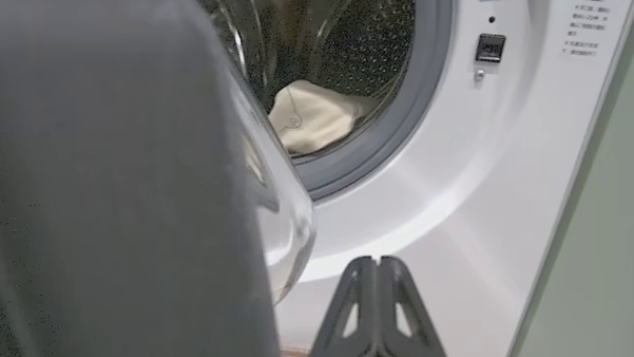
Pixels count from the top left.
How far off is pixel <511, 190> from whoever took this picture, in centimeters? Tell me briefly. In camera coordinates, pixel <511, 190> has a depth of 44.8 centimeters.
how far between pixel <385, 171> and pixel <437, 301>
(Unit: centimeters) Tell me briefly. The direct distance between pixel <385, 171> and pixel <437, 301> works out to 15.9 centimeters.
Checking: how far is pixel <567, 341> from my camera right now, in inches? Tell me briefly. Pixel <567, 341> lies at roughly 21.6 inches from the camera.
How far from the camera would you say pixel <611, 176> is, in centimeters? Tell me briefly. From the lens, pixel <611, 176> is about 43.6 centimeters away.
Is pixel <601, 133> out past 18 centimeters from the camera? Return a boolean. True
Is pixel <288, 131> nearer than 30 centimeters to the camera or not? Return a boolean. False
